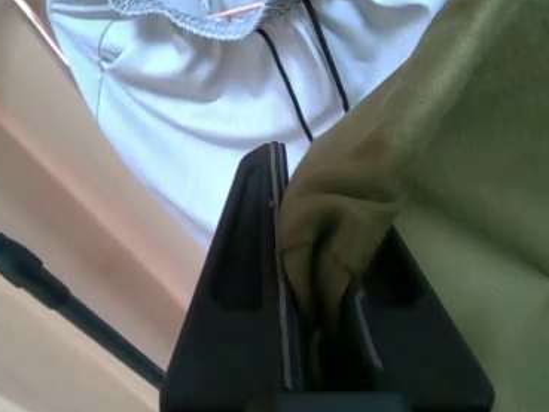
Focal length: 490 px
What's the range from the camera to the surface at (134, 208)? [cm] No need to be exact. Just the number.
72

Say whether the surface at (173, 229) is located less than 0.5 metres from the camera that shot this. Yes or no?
No

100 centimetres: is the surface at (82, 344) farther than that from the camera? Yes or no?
No

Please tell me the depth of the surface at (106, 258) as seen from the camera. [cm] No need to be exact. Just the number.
76

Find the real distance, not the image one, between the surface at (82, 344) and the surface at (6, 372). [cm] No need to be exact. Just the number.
14

